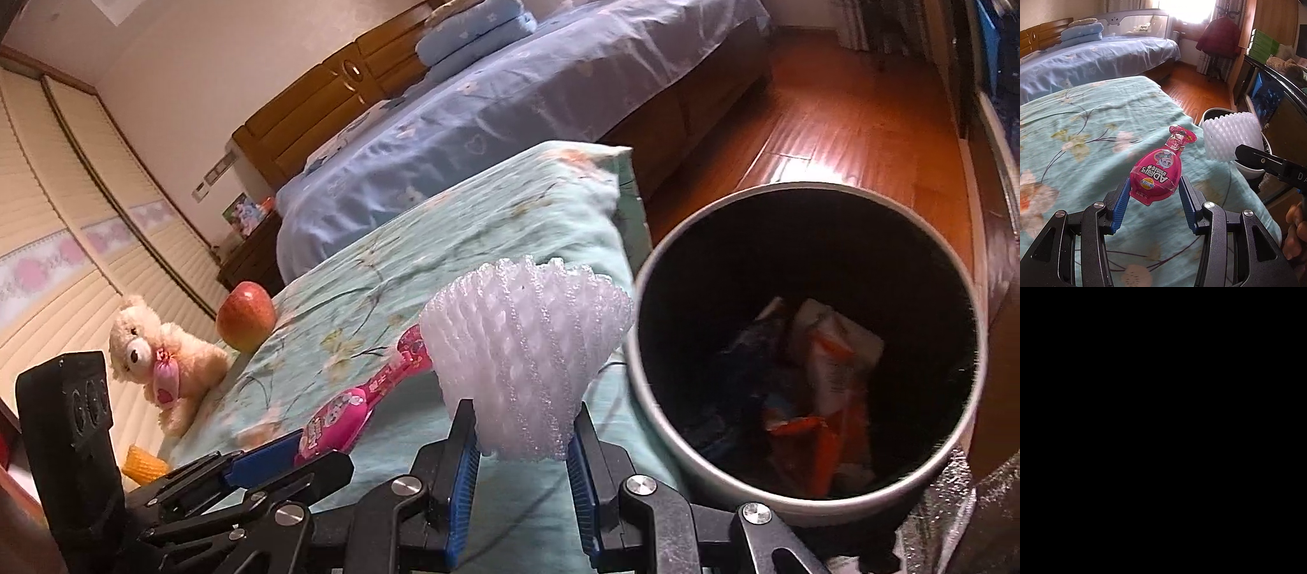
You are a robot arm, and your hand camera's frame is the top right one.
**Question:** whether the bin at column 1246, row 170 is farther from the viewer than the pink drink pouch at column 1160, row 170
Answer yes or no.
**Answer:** Yes.

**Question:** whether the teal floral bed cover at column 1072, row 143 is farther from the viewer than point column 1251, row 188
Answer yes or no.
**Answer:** No.

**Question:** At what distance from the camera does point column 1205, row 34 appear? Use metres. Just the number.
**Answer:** 1.495

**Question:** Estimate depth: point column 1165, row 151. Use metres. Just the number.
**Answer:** 0.133

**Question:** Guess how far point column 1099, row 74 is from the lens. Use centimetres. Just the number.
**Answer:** 51.1

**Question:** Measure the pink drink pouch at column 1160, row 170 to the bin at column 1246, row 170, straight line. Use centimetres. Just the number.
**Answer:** 17.8

